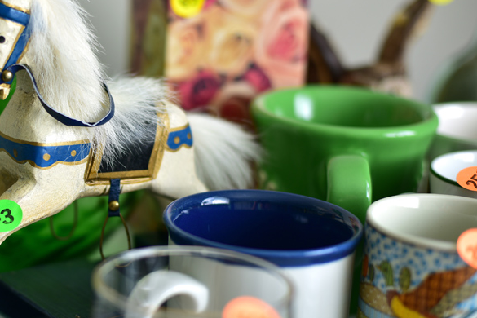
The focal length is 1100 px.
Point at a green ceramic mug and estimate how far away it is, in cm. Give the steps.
Position in the image: (342, 143)
Edge pixels: (259, 137), (426, 150)
Size in pixels = √((426 − 259)² + (150 − 137)²) = 168 px
Physical size ≈ 8.5 cm
Distance from the camera = focal length × physical size ÷ size in pixels = 1100 × 8.5 ÷ 168 = 55.7 cm
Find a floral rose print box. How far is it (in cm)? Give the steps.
Position in the image: (219, 24)
Edge pixels: (133, 4), (306, 43)
Size in pixels = √((306 − 133)² + (43 − 4)²) = 177 px
Physical size ≈ 10.3 cm
Distance from the camera = focal length × physical size ÷ size in pixels = 1100 × 10.3 ÷ 177 = 64.0 cm
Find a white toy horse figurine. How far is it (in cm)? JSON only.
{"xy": [72, 122], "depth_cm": 49.2}
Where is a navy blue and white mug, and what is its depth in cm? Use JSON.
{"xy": [299, 258], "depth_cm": 45.0}
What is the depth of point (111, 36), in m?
0.793
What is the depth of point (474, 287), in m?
0.445
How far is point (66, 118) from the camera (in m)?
0.489
